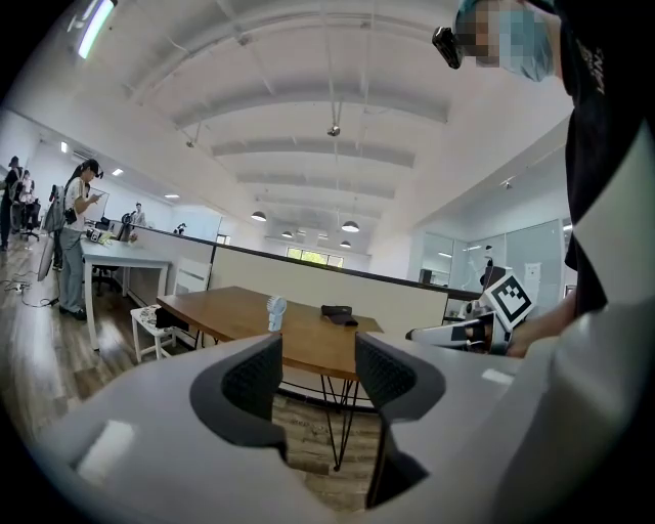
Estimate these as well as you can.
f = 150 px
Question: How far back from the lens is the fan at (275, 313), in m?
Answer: Approx. 0.520 metres.

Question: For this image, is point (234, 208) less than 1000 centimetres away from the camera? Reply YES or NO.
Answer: YES.

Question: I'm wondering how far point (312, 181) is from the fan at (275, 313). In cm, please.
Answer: Approx. 481.0 centimetres.

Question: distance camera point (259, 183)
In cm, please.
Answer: Approx. 470.4 centimetres.

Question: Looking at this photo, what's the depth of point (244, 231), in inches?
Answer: Approx. 223.6 inches.

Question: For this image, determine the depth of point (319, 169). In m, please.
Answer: Approx. 3.974 metres.

